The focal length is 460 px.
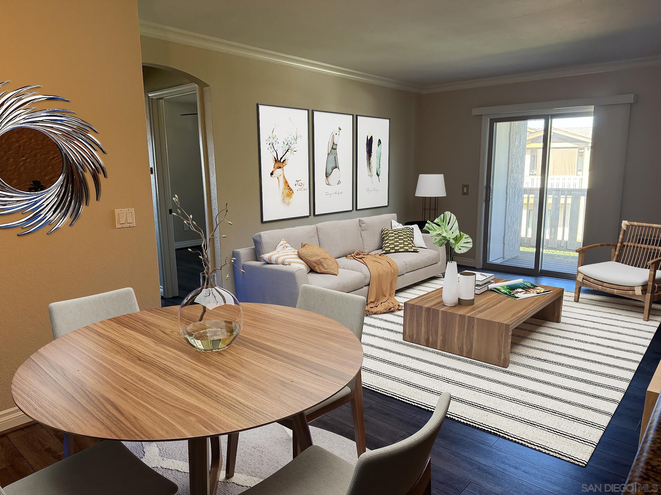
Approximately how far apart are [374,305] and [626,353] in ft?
7.01

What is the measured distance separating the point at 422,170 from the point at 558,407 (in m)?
4.81

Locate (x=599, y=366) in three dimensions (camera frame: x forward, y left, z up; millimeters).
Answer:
(3283, -1922, -850)

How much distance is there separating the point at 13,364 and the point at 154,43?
2.70 metres

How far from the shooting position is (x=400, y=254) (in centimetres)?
542

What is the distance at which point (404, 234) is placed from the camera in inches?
222

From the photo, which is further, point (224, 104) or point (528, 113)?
point (528, 113)

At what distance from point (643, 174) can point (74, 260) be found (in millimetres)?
5810

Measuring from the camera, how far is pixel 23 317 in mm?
2564

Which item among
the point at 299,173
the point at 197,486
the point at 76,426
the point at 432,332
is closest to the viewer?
the point at 76,426

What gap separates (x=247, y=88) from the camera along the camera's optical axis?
4555 millimetres

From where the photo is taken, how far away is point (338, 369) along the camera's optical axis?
4.79ft

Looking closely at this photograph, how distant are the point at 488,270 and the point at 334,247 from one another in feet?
8.65

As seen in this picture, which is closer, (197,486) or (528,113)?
(197,486)

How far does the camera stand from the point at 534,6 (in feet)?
11.1

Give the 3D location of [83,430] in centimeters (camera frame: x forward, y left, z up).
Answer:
(113, 61, -45)

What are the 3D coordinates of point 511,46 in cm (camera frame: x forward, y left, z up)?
(451, -178, 198)

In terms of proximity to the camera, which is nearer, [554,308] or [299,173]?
[554,308]

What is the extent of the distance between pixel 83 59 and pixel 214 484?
2396mm

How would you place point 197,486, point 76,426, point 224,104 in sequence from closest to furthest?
point 76,426, point 197,486, point 224,104

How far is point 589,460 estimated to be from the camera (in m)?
2.22

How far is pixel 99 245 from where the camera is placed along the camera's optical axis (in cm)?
281

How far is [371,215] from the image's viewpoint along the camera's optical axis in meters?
6.29
